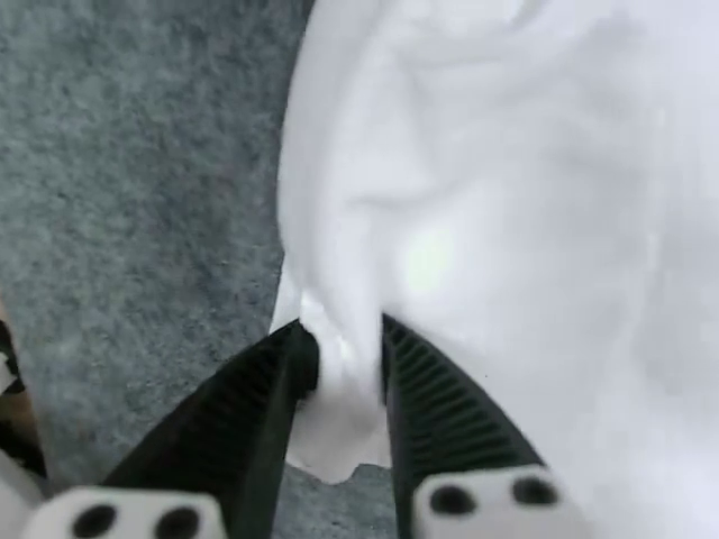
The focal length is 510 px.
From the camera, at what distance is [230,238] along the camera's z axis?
10.8cm

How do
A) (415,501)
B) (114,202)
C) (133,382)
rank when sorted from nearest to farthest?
(415,501), (114,202), (133,382)

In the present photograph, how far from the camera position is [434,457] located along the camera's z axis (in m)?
0.086

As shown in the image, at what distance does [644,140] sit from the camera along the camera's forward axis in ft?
0.306

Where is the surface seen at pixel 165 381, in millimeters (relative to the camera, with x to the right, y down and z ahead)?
(-49, 31, 134)

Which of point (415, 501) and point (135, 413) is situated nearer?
point (415, 501)

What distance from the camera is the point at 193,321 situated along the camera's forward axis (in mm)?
121

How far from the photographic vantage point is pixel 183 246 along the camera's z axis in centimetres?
11.1

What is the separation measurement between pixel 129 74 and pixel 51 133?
2.3 centimetres

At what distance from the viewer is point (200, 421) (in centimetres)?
9.4

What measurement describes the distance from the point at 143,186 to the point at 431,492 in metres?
0.080

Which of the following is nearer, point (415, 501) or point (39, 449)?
point (415, 501)

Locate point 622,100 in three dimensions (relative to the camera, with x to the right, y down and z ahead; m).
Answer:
(0.047, -0.029, 0.090)

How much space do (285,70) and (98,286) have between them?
70 millimetres

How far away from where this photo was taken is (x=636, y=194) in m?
0.098

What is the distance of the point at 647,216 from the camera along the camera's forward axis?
0.328ft

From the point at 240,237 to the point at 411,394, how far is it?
4.8cm

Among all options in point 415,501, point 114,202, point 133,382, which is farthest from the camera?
point 133,382

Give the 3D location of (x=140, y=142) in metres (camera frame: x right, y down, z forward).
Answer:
(-0.042, -0.024, 0.100)

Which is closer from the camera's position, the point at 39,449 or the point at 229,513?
the point at 229,513

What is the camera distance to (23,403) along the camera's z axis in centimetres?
14.8

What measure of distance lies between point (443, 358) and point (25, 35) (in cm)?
10.1

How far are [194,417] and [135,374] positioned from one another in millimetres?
48
